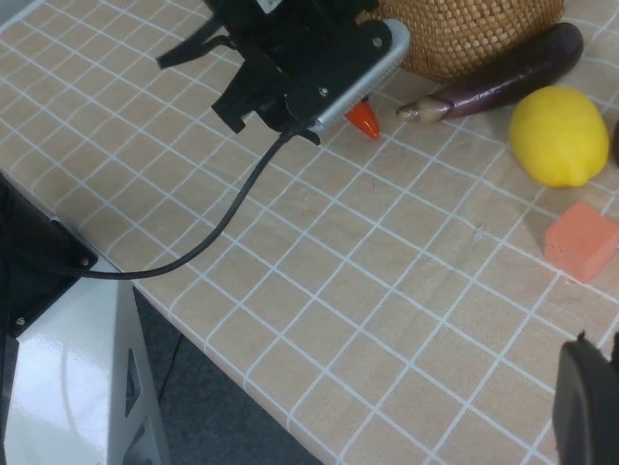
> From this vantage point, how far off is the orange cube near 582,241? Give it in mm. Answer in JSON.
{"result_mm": 397}
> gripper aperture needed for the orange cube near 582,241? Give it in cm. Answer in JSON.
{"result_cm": 4.8}
